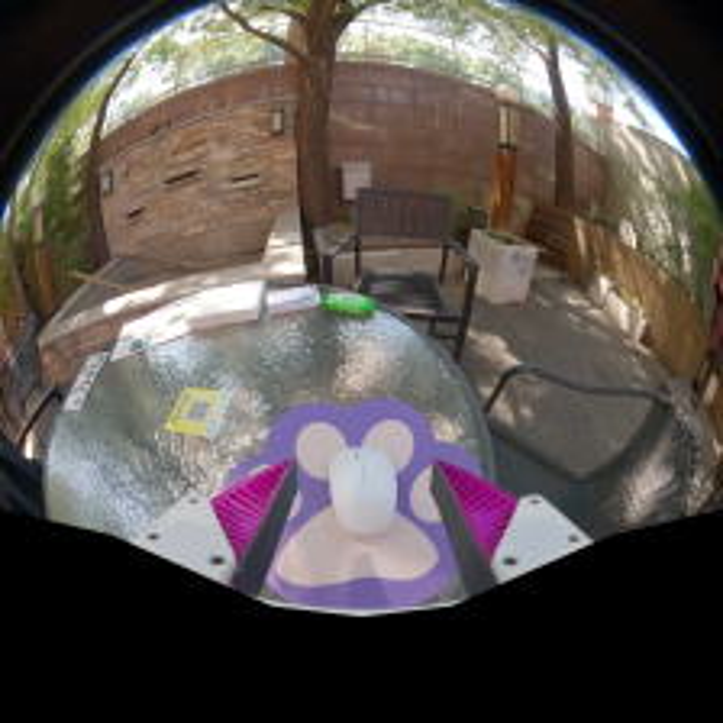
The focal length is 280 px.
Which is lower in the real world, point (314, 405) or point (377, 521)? point (314, 405)
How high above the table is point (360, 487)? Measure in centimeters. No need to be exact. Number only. 5
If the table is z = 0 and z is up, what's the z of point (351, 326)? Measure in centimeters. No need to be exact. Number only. 0
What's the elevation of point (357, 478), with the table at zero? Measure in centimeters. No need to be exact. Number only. 5
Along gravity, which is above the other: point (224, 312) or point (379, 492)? point (379, 492)
